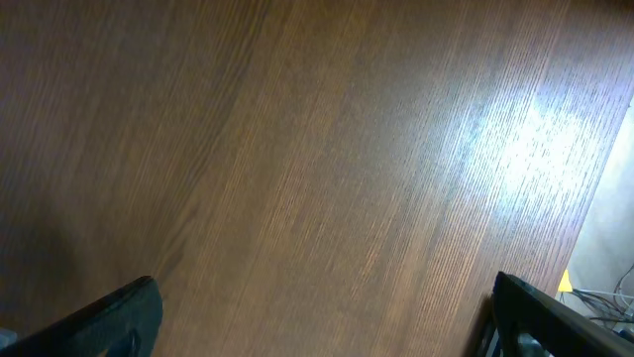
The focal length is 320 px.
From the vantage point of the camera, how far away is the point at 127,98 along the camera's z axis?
33.3 cm

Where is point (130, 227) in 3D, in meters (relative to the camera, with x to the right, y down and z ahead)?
(-0.193, 0.053, 0.335)

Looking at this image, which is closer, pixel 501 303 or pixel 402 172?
pixel 501 303

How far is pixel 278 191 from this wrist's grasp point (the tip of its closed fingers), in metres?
0.24

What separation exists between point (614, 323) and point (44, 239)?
173.4 cm

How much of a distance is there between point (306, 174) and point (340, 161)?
1.46 inches

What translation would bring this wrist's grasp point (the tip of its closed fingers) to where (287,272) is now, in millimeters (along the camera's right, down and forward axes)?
(-27, 64, 239)

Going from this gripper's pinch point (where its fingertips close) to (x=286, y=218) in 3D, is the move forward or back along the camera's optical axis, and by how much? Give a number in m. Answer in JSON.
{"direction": "forward", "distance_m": 0.238}

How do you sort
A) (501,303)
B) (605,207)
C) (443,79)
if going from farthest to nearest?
(605,207) → (443,79) → (501,303)

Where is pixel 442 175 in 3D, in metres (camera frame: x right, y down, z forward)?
(0.132, -0.002, 0.331)

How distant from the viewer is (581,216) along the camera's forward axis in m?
0.33

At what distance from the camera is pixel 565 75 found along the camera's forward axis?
0.33 metres

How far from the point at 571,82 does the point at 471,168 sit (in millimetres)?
136

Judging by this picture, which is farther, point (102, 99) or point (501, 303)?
point (102, 99)

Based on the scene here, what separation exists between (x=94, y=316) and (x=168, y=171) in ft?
0.94

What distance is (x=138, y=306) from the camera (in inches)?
3.22

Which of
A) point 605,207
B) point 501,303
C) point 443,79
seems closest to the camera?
point 501,303

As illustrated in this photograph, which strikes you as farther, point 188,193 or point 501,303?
point 188,193

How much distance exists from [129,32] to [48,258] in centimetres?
25.3

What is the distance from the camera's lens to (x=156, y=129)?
333 mm

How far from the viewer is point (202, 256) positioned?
0.33 meters

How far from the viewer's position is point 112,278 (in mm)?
335

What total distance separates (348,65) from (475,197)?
0.619 feet

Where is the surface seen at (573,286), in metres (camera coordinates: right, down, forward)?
(0.976, 0.410, 1.199)

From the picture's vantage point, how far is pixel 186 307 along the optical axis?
33.5 centimetres

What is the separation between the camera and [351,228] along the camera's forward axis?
332 millimetres

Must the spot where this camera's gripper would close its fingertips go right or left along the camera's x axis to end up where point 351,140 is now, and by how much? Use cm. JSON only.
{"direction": "right", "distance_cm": 3.8}
